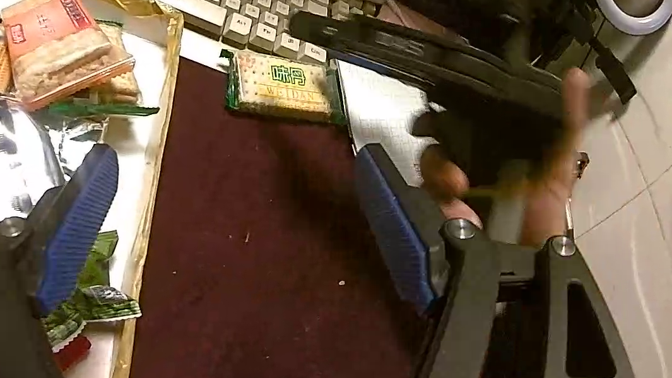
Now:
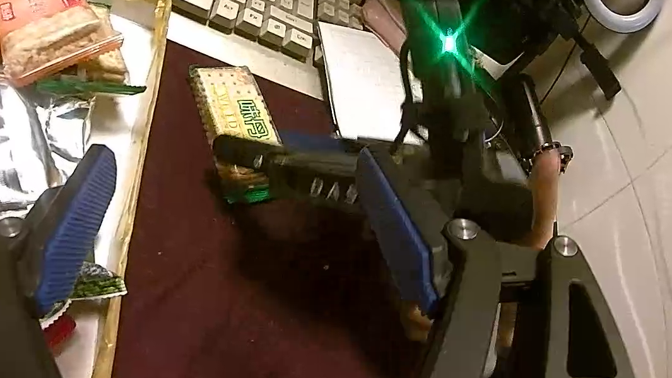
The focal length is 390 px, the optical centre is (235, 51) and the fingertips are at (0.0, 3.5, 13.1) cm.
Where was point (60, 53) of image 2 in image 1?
[71, 77]
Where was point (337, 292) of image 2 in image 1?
[353, 308]
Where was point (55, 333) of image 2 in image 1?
[69, 354]
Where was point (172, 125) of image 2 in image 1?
[186, 146]
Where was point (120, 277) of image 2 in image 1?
[135, 300]
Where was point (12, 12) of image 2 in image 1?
[22, 35]
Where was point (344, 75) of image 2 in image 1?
[358, 88]
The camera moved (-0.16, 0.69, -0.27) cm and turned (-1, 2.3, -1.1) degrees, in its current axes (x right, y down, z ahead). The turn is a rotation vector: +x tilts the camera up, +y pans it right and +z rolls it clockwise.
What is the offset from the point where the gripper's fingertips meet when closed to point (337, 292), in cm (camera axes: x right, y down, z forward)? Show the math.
Match in image 1: (353, 308)
Lens distortion: too large to triangulate
Estimated depth ≈ 21.7 cm
Right of the camera ≈ 6.8 cm
Down from the camera ≈ 16.0 cm
From the fingertips = (right, down, depth) - fingertips = (6.8, 16.0, 21.7) - (0.0, 3.5, 13.1) = (6.8, 12.5, 8.6) cm
Would closing now pinch that exact spot? no
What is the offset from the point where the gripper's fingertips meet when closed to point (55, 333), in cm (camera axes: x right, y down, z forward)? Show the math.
Match in image 1: (69, 354)
Lens distortion: too large to triangulate
Estimated depth ≈ 12.4 cm
Right of the camera ≈ -7.9 cm
Down from the camera ≈ 12.4 cm
From the fingertips = (right, down, depth) - fingertips = (-7.9, 12.4, 12.4) - (0.0, 3.5, 13.1) = (-7.9, 8.9, -0.7) cm
Would closing now pinch that exact spot? no
